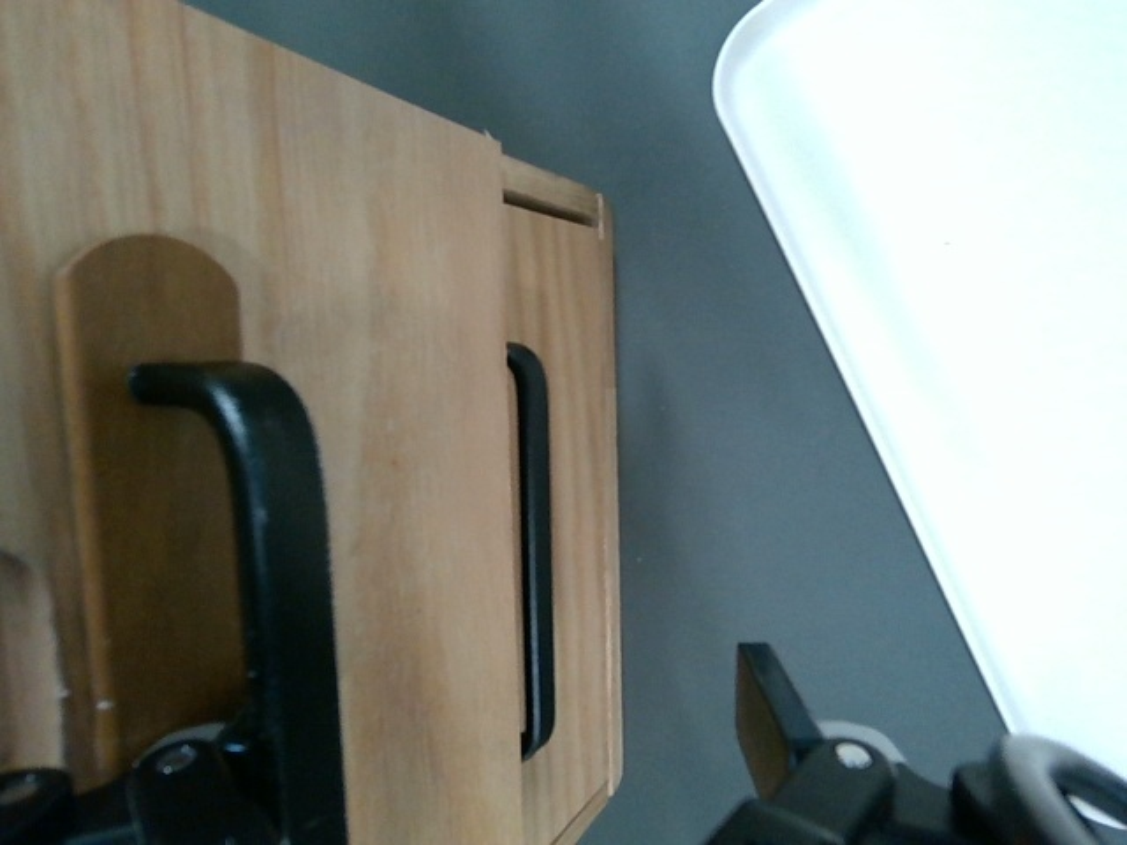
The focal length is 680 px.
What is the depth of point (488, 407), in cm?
22.2
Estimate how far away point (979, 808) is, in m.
0.085
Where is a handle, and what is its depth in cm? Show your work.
Position in the image: (534, 449)
Edges: (526, 347), (541, 746)
Span in the image = √((541 - 526)² + (746 - 347)²) = 399 px
Real span ≈ 16.0 cm
Distance = focal length × real span / span in the image = 680 × 16.0 / 399 = 27.3 cm
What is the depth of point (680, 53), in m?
0.342
